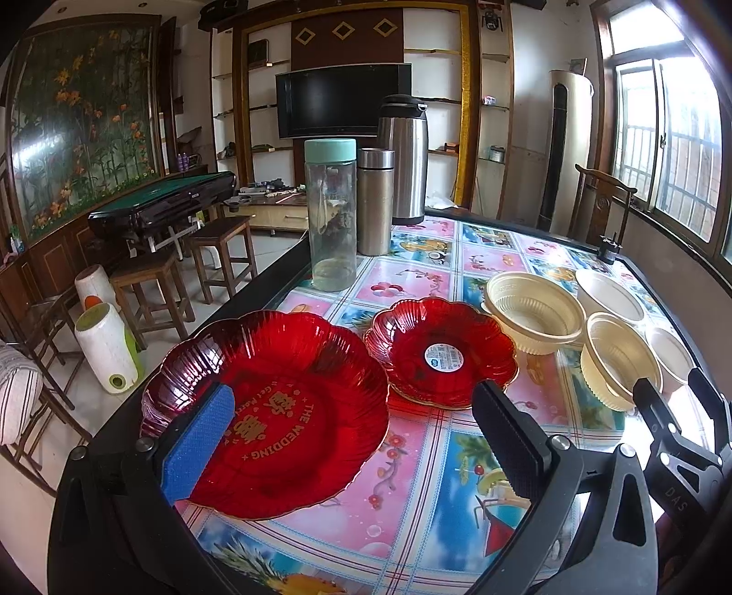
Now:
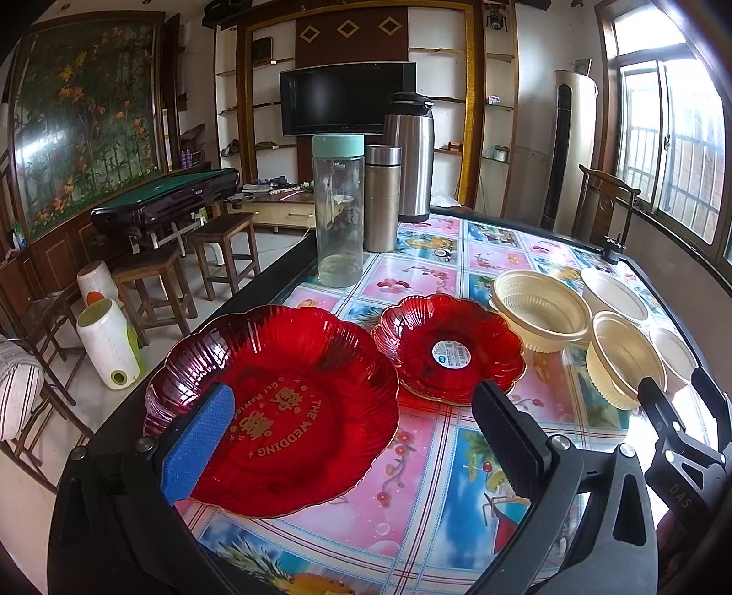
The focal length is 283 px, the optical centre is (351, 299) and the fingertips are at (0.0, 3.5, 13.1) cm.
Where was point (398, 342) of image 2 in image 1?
[390, 345]
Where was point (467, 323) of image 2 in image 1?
[460, 326]
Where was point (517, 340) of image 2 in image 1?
[509, 342]
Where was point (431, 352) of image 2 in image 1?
[423, 355]
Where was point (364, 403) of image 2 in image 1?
[356, 406]
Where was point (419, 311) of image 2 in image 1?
[412, 314]
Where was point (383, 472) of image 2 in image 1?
[375, 475]
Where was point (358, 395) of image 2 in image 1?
[350, 398]
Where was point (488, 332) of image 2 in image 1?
[481, 334]
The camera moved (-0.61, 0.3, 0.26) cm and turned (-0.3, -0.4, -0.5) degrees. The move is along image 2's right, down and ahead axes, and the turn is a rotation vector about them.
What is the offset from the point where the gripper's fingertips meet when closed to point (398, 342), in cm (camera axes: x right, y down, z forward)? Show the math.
In image 1: (390, 345)
Lens distortion: small
Without the rotation = (390, 345) rotated by (0.3, 0.4, 0.5) degrees = (392, 344)
Shift in x = 392 - 398 = -6 px, too small to triangulate
Depth by eye ≈ 29.0 cm
Right of the camera = (x - centre x) × depth / focal length = (398 - 351) × 29.0 / 283 = 4.8 cm
Down from the camera = (y - centre y) × depth / focal length = (342 - 299) × 29.0 / 283 = 4.4 cm
From the fingertips = (right, down, depth) - fingertips = (4.8, 4.4, 29.0) - (0.0, 3.5, 13.1) = (4.8, 0.9, 15.9) cm
Would the fingertips close on that exact spot? no
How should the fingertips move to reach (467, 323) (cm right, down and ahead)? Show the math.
In image 1: (460, 326)
Lens distortion: small
Without the rotation = (460, 326) rotated by (0.3, 0.4, 0.5) degrees = (462, 326)
Shift in x = 462 - 467 = -5 px, too small to triangulate
Depth by eye ≈ 31.7 cm
Right of the camera ≈ 13.9 cm
Down from the camera ≈ 2.8 cm
From the fingertips = (right, down, depth) - fingertips = (13.9, 2.8, 31.7) - (0.0, 3.5, 13.1) = (13.9, -0.7, 18.6) cm
Would the fingertips close on that exact spot? no
